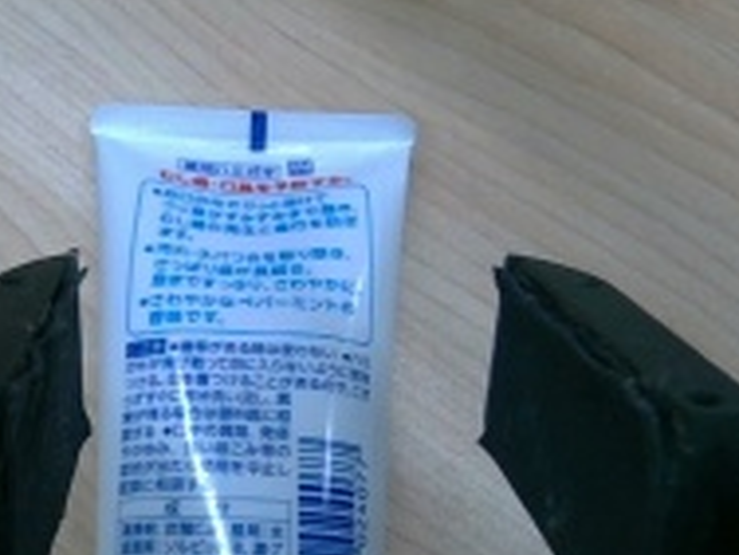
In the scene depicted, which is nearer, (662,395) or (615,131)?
(662,395)

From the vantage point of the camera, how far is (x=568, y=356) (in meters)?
0.088

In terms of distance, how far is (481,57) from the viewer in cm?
18.1

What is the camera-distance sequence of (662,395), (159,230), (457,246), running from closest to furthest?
(662,395) < (159,230) < (457,246)

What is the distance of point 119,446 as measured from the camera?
0.134 metres

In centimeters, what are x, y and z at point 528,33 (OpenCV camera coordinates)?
(3.2, -5.0, 18.4)

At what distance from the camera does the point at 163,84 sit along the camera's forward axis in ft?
0.559

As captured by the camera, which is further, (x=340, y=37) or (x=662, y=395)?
(x=340, y=37)

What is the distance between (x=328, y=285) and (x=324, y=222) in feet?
0.041

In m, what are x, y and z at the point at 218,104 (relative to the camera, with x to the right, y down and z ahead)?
(-0.031, -0.035, 0.171)

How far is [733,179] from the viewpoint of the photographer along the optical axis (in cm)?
18.1

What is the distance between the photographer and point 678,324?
17.2cm

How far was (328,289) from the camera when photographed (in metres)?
0.147

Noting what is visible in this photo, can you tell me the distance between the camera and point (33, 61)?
16.8 cm

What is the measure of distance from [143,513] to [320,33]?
103 mm

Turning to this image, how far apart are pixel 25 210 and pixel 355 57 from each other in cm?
7.4

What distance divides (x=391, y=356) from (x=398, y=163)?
3.6 cm

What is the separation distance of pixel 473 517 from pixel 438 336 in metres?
0.033

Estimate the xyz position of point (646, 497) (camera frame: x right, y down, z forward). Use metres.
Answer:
(0.023, 0.018, 0.077)

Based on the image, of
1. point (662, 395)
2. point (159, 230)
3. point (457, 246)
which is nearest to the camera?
point (662, 395)

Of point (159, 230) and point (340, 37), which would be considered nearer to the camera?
point (159, 230)

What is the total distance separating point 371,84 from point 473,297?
48 mm

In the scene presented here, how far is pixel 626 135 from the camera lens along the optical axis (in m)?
0.181
